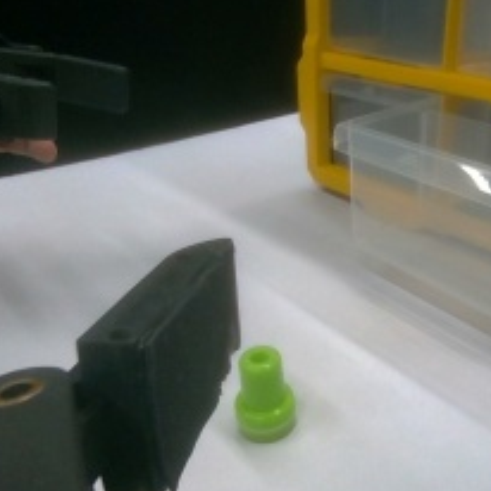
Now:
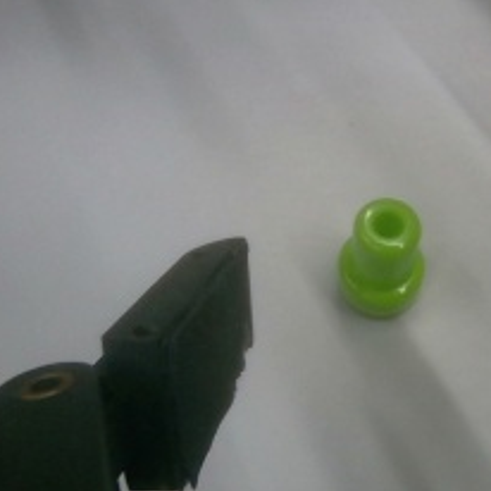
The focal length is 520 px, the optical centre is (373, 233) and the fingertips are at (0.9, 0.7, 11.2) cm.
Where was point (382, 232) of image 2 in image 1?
[255, 360]
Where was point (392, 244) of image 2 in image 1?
[262, 366]
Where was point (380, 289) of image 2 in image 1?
[263, 411]
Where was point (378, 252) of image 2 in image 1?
[254, 373]
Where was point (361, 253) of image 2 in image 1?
[245, 383]
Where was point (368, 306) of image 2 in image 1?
[257, 426]
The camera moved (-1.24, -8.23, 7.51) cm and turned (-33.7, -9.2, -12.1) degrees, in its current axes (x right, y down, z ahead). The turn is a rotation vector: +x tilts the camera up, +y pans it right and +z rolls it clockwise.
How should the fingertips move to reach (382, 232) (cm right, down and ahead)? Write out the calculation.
Match in image 1: (255, 360)
Lens distortion: small
Without the rotation = (255, 360) rotated by (33.7, 9.2, 12.1) degrees = (348, 26)
Parallax in y = 26 - 232 = -206 px
Pixels from centre = 26 - 233 = -207 px
Depth = (focal length × move down - pixels from centre × move ahead) / parallax = (520 × (-8.23) - (-207) × 7.51) / (-206) = (-4279.6 - (-1554.57)) / (-206) = -2725.03 / (-206) = 13.2 cm
Right of the camera = (x - centre x) × depth / focal length = (382 - 373) × 13.2 / 520 = 0.2 cm
Down from the camera = (y - centre y) × depth / focal length = (232 - 233) × 13.2 / 520 = 0.0 cm
Offset = (right, down, depth) - fingertips = (0.2, 0.0, 13.2) - (0.9, 0.7, 11.2) = (-0.7, -0.7, 2.0) cm
If I closed now, would that point be between the fingertips? no
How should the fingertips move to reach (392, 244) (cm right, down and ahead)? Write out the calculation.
Match in image 1: (262, 366)
Lens distortion: small
Without the rotation = (262, 366) rotated by (33.7, 9.2, 12.1) degrees = (354, 34)
Parallax in y = 34 - 244 = -210 px
Pixels from centre = 34 - 233 = -199 px
Depth = (focal length × move down - pixels from centre × move ahead) / parallax = (520 × (-8.23) - (-199) × 7.51) / (-210) = (-4279.6 - (-1494.49)) / (-210) = -2785.11 / (-210) = 13.3 cm
Right of the camera = (x - centre x) × depth / focal length = (392 - 373) × 13.3 / 520 = 0.5 cm
Down from the camera = (y - centre y) × depth / focal length = (244 - 233) × 13.3 / 520 = 0.3 cm
Offset = (right, down, depth) - fingertips = (0.5, 0.3, 13.3) - (0.9, 0.7, 11.2) = (-0.4, -0.4, 2.1) cm
If I closed now, would that point be between the fingertips? no
